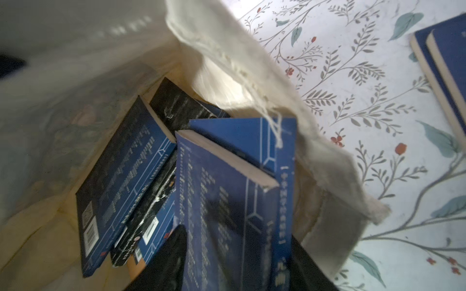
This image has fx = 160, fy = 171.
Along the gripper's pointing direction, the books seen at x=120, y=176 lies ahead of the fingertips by 10.3 cm.
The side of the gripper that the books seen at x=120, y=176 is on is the left.
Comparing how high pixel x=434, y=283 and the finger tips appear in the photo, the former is lower.
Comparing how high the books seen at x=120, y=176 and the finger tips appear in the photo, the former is higher.
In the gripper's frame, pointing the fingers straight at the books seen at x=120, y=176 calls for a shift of 14.1 cm to the left and 4.0 cm down.
